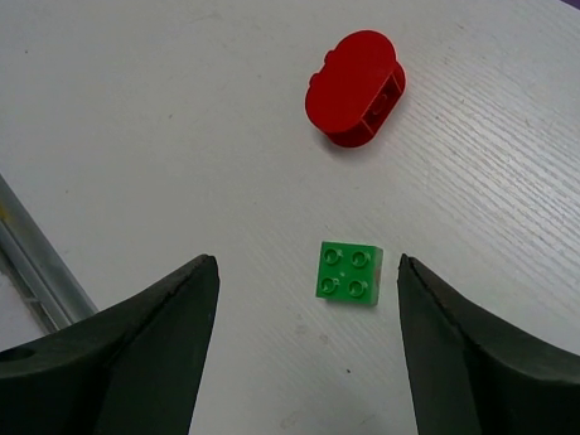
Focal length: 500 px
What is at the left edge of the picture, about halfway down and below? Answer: a grey metal rail
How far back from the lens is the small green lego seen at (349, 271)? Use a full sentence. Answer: The camera is separated from the small green lego seen at (349, 271) by 0.270m.
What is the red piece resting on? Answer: The red piece is resting on a pale, flat surface.
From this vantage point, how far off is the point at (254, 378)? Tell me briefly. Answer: The camera depth at the point at (254, 378) is 0.303m.
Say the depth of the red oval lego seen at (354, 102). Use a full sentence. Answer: As far as I can tell, the red oval lego seen at (354, 102) is 0.270m from the camera.
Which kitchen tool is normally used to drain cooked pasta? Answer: a colander
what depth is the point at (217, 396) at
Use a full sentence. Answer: Relative to the camera, the point at (217, 396) sits at a depth of 0.311m.
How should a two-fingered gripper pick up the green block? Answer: Close the fingers gently on two opposite flat sides, then lift it straight up.
